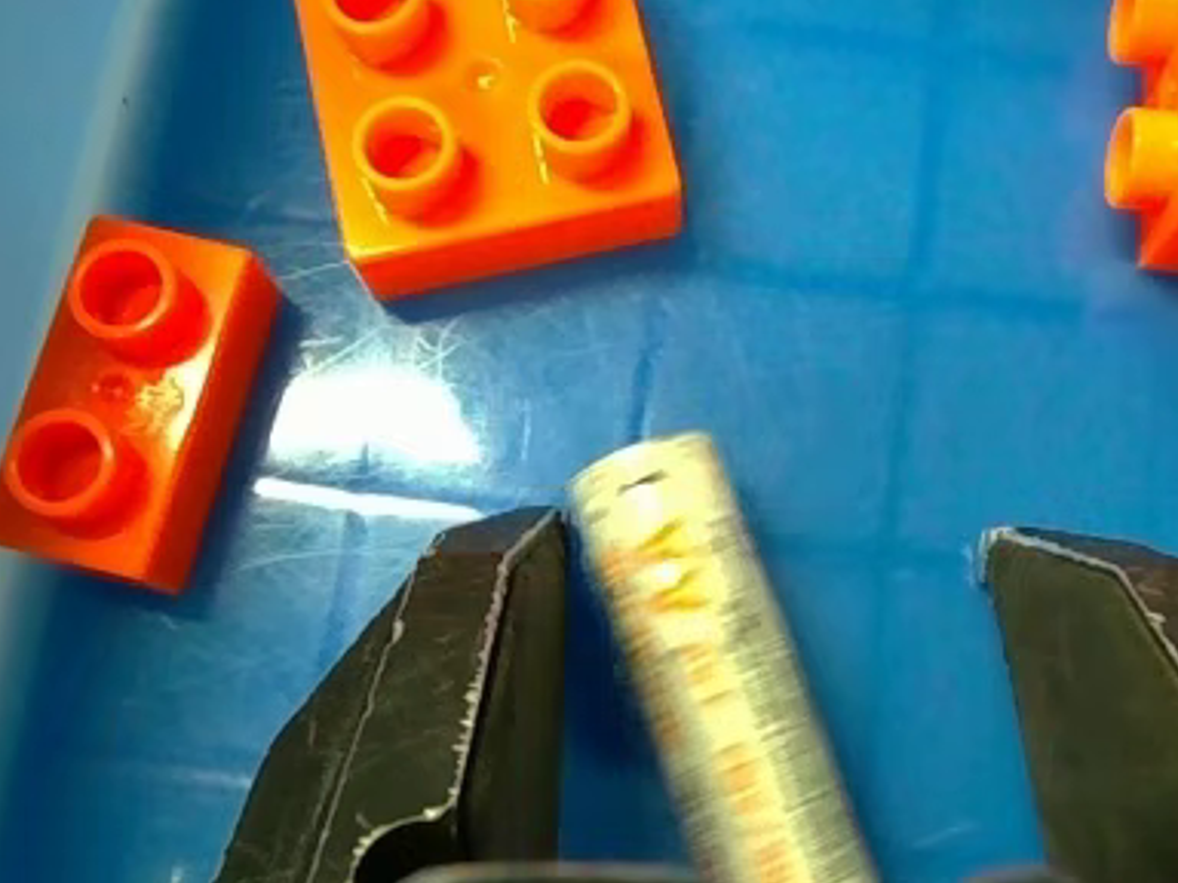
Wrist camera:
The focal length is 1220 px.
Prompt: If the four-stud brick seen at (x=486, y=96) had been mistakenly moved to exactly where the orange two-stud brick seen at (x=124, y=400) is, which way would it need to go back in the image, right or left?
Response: right

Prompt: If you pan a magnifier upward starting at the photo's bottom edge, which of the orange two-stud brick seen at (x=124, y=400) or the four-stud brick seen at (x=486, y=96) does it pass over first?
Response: the orange two-stud brick

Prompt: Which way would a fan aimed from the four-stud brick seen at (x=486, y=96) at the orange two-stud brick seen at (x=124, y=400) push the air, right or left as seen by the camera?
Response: left

